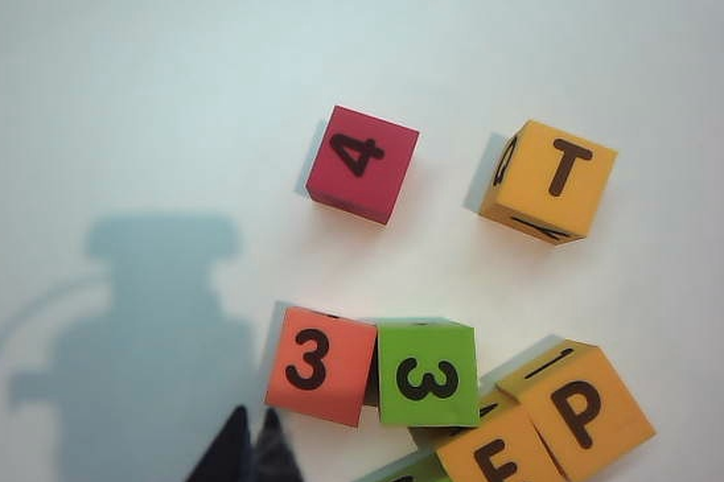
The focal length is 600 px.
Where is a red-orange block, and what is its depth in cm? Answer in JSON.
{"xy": [323, 358], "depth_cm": 31.8}
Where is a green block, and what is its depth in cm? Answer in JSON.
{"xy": [426, 358], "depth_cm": 31.5}
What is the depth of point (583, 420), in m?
0.306
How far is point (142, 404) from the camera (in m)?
0.370
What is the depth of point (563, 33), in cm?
39.0
